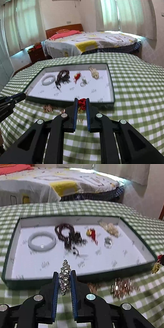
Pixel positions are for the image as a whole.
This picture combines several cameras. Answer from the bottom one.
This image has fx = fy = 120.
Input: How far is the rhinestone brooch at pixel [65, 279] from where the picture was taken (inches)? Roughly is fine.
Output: Approximately 5 in.
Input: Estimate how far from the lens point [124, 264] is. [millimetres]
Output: Approximately 258 mm.
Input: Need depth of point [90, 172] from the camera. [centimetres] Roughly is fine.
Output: Approximately 167 cm.
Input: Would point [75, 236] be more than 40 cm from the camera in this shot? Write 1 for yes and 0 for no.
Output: 0
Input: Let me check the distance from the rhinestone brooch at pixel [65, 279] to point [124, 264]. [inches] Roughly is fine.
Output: Approximately 7 in.
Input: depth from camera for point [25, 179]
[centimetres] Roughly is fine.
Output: Approximately 62 cm.
